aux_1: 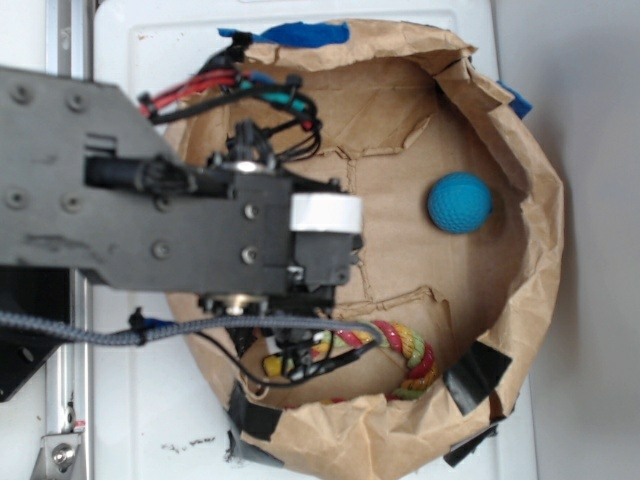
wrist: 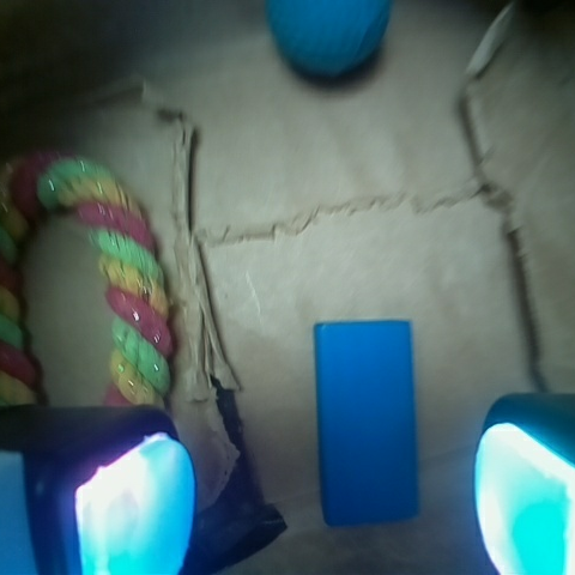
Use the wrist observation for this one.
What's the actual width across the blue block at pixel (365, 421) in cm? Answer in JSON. {"value_cm": 2.9}
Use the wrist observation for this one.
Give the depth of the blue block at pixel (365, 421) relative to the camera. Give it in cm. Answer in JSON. {"value_cm": 11.6}
